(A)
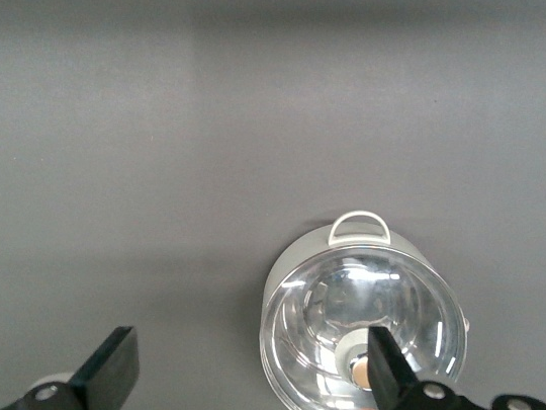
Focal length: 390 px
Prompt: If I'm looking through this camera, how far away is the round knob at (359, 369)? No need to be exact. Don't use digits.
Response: forty centimetres

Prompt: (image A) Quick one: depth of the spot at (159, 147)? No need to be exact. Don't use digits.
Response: fifty-six centimetres

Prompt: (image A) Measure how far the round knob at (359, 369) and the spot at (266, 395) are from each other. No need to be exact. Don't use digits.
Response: twenty-seven centimetres

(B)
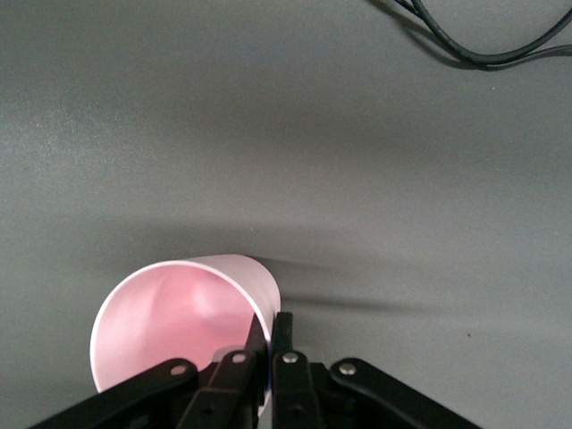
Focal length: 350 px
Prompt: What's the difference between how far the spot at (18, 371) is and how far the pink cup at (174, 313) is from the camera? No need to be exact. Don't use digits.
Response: four centimetres

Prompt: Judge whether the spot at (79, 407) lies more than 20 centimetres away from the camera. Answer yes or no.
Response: no

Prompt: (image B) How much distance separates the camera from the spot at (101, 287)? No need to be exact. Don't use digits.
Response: twenty-two centimetres

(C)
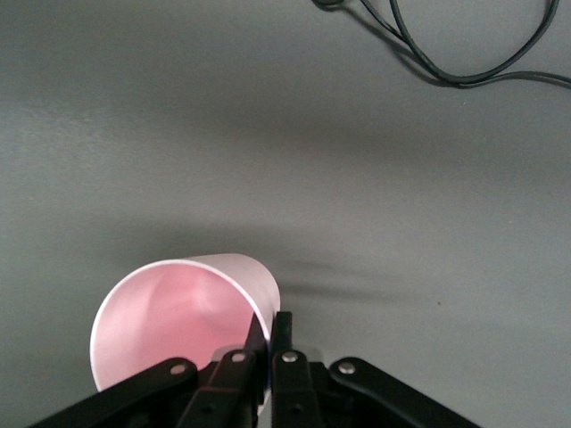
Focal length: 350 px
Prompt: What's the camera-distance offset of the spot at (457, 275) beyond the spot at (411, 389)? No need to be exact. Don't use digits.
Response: sixteen centimetres

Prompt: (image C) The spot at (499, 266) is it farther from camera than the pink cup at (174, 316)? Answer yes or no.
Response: yes

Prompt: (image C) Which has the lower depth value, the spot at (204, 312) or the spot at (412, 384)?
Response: the spot at (204, 312)

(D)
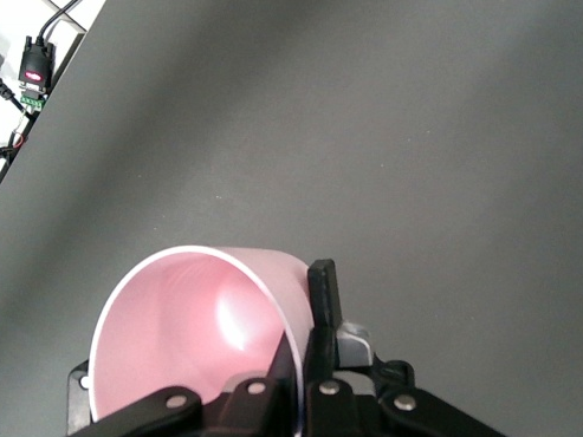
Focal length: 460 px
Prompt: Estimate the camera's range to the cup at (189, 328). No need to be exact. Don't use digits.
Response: twenty centimetres

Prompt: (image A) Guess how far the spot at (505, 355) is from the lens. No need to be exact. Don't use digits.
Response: fifty-nine centimetres

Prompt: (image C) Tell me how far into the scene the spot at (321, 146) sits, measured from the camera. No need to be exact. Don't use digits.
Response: twenty-six centimetres

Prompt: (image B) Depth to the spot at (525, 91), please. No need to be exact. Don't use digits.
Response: twenty-one centimetres

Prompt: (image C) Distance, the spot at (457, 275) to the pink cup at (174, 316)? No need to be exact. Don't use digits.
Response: twenty-one centimetres

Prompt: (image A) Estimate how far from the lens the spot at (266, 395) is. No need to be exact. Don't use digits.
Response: sixty-two centimetres

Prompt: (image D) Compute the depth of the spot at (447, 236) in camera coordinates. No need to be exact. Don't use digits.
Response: fifty-three centimetres

